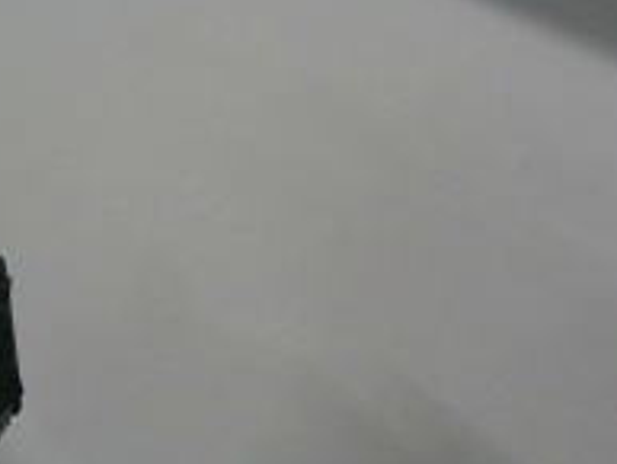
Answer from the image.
Checking: how far is the point at (302, 388) from my camera right now (millimetres)? About 146 millimetres from the camera.
Depth of the point at (554, 164) from the viewer (millimetres)? Maybe 177 millimetres.
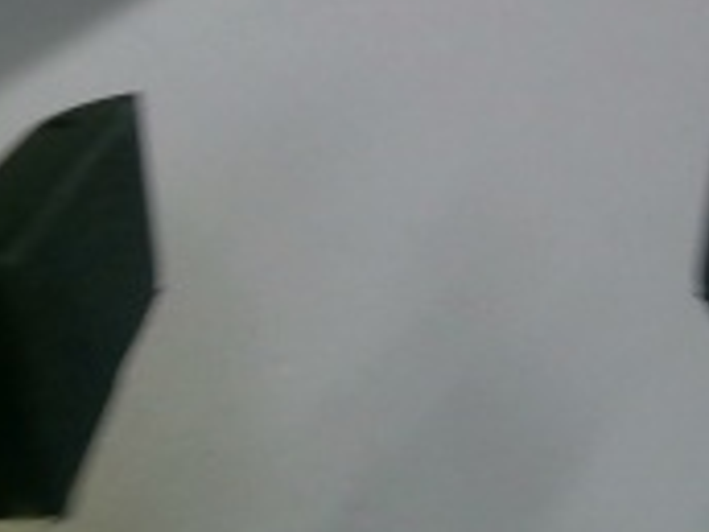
Checking: how far is the point at (669, 455) from my camera right now (millimetres)? About 167 millimetres from the camera.
Depth of the point at (311, 294) from the viewer (millimetres)? Maybe 186 millimetres.
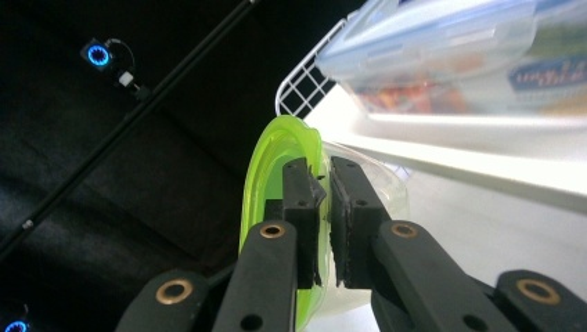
Checking: how far is the point at (74, 180) from my camera right now (millimetres)? About 995 millimetres from the camera.
Depth of the point at (388, 256) from the viewer (millimetres)? Maybe 65 millimetres.
